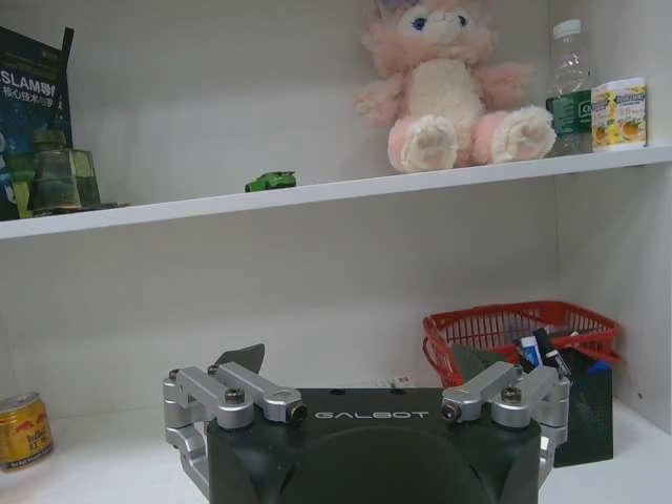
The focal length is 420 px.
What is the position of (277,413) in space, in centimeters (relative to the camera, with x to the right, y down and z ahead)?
(-1.9, 4.8, 12.8)

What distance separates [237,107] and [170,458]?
0.53 m

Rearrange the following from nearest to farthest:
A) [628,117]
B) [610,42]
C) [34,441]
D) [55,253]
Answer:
[628,117] → [610,42] → [34,441] → [55,253]

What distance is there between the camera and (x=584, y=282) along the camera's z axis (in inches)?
24.95

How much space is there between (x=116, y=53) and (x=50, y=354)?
0.51 m

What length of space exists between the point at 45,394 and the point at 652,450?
2.977 ft

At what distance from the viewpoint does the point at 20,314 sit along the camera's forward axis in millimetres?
696

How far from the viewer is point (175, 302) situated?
699 mm

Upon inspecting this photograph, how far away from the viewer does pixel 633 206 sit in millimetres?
510

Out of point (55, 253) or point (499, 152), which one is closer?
point (499, 152)

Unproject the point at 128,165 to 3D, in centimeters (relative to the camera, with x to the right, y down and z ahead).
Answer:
(-33.9, -15.0, 66.5)

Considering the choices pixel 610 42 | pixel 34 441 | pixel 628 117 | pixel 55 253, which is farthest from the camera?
pixel 55 253

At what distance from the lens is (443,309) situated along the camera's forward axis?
70.8cm

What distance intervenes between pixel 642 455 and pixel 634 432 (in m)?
0.05

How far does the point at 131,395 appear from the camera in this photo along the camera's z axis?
0.72 meters

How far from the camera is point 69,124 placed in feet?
2.13

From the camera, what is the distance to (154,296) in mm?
696

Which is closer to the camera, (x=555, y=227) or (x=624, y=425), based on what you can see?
(x=624, y=425)

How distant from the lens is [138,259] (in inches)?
27.05

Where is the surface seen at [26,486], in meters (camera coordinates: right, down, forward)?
(-0.409, 0.301, 0.540)

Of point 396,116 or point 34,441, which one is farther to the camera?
point 34,441

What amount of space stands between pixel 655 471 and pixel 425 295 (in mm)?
366

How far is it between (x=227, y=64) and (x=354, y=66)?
0.20 m
